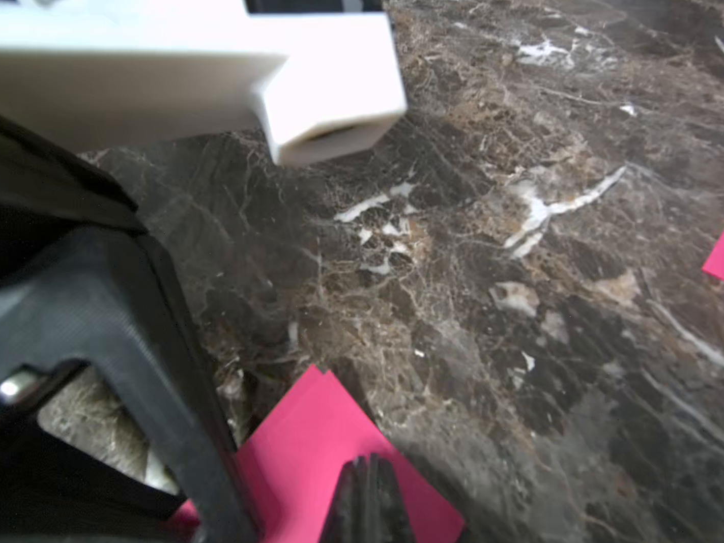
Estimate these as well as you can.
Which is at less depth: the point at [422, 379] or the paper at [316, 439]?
the paper at [316, 439]
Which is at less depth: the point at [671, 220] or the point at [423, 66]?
the point at [671, 220]
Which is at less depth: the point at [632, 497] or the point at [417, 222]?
the point at [632, 497]
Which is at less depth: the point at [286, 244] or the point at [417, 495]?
the point at [417, 495]
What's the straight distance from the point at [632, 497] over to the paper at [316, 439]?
8.8cm
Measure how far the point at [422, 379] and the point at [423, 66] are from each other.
17.7cm
